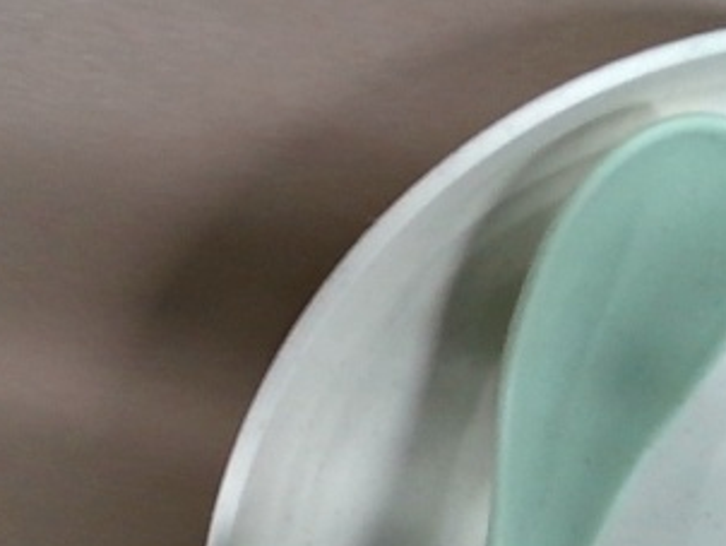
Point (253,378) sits 6.4 inches from the camera.
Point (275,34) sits 6.0 inches from the camera.
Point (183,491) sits 6.4 inches from the camera.
